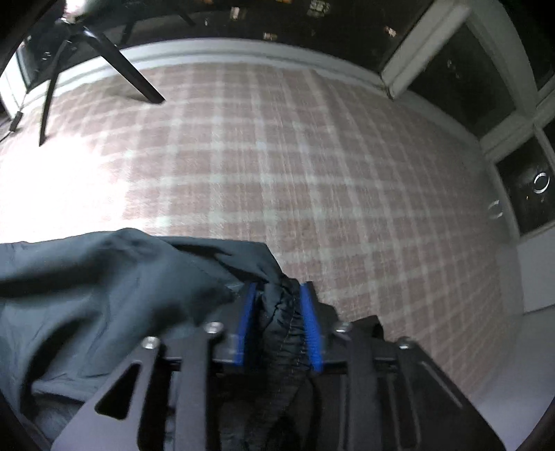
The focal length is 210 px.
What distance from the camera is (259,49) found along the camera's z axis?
1.077 ft

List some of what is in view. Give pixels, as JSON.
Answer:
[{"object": "pink plaid carpet", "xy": [312, 166]}]

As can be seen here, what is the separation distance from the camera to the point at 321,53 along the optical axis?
1.188 ft

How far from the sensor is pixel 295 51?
0.349 metres

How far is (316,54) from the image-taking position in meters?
0.363
